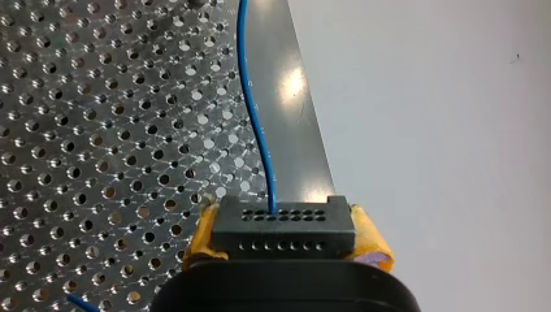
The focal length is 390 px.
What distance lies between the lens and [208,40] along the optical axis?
31.7 cm

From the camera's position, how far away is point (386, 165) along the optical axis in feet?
1.143

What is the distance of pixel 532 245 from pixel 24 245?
43.4 cm

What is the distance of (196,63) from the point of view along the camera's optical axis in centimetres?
31.1

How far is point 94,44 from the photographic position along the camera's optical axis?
11.69 inches

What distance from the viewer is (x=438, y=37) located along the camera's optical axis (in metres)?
0.368

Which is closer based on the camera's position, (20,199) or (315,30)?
(20,199)

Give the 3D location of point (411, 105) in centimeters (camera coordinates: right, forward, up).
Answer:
(12.2, 35.7, 5.5)

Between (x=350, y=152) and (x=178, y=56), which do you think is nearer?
(x=178, y=56)

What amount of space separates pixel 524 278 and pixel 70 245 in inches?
15.55

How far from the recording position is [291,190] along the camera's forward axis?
31.8cm

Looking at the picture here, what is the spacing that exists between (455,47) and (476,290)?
8.92 inches

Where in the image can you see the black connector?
(283,225)

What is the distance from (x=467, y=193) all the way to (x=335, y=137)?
0.137 meters

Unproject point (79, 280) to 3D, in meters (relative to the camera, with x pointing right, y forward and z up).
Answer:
(-0.141, 0.282, -0.081)

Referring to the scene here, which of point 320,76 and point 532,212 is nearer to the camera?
point 320,76

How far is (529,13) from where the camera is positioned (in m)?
0.395

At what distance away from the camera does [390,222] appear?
0.346 meters
